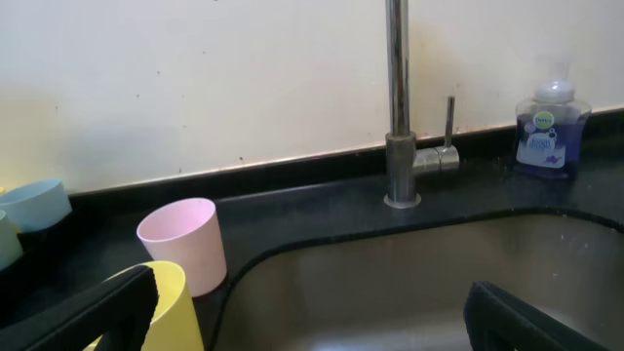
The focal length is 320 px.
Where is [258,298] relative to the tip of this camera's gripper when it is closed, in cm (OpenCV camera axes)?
(-6.1, 10.7, 27.7)

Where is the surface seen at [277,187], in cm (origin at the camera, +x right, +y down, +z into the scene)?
(-5.3, 1.4, 51.4)

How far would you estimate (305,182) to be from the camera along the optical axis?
1.682 ft

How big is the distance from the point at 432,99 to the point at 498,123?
0.123 metres

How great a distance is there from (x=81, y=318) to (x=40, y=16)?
1.706 ft

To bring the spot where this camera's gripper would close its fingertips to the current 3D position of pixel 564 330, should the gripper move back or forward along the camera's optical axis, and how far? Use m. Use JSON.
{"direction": "back", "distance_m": 0.028}

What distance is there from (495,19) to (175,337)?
54.6 cm

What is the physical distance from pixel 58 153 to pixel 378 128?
495mm

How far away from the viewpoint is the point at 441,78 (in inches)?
19.02

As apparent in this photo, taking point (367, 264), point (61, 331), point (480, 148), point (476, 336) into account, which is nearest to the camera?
point (61, 331)

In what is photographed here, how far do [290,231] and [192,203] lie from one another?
129 mm

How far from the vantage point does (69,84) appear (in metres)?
0.448

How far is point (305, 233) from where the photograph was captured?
0.406m

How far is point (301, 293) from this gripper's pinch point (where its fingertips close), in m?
0.331

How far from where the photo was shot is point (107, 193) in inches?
19.86

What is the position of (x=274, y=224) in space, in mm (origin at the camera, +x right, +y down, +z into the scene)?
(-49, 63, 435)

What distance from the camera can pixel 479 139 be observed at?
51.3 cm

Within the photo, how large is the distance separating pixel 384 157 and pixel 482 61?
0.663 feet

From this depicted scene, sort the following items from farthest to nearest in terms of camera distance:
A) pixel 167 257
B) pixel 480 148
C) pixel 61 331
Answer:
pixel 480 148
pixel 167 257
pixel 61 331

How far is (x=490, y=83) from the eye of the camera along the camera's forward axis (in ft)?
1.608

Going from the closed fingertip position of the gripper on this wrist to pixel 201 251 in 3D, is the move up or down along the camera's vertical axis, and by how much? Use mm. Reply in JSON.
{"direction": "down", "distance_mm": 36}

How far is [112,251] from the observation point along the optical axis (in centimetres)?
44.0

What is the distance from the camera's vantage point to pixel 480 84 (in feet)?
1.607

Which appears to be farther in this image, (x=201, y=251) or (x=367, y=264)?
(x=367, y=264)

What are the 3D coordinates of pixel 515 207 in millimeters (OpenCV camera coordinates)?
(256, 36, 396)

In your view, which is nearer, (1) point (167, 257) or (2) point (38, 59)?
(1) point (167, 257)

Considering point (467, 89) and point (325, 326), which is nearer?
point (325, 326)
